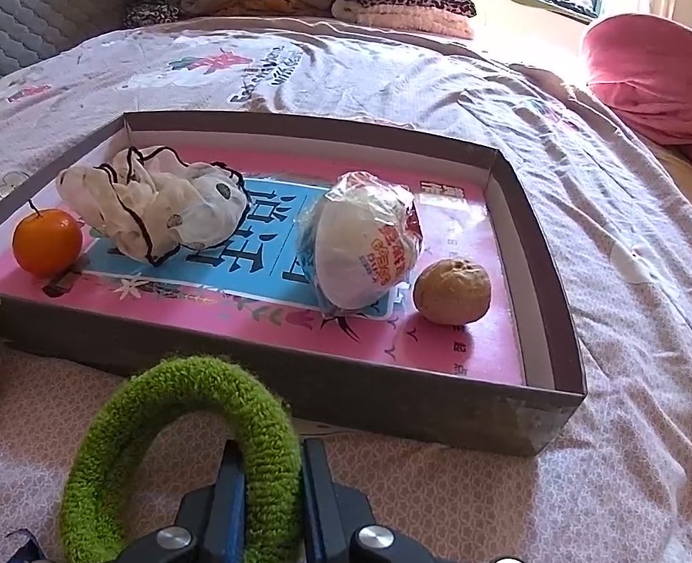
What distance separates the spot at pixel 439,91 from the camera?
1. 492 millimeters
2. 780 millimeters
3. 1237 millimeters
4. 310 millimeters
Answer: 1
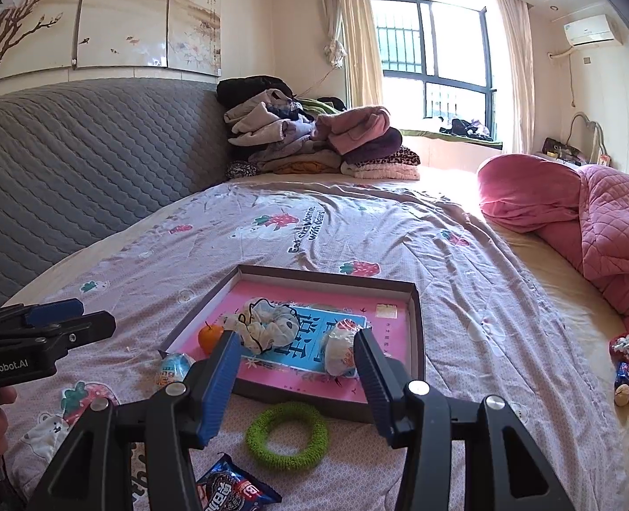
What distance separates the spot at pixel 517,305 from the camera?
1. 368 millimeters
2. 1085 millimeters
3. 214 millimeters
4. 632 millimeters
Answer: 1
